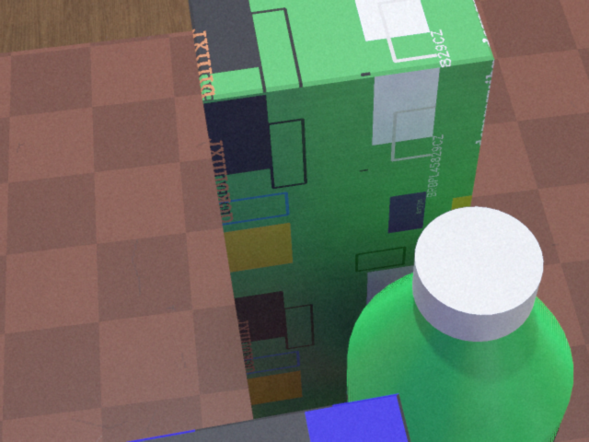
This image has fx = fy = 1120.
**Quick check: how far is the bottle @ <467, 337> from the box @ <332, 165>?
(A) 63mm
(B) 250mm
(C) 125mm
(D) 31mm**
A

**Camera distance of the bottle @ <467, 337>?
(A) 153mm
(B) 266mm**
B

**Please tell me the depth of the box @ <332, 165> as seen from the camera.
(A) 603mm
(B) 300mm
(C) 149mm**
B

